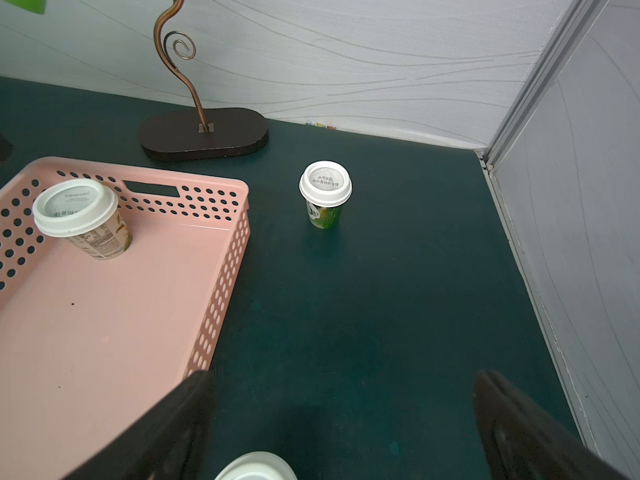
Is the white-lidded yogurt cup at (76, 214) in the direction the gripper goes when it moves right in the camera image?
no

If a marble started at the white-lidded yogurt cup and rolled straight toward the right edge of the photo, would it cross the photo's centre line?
yes

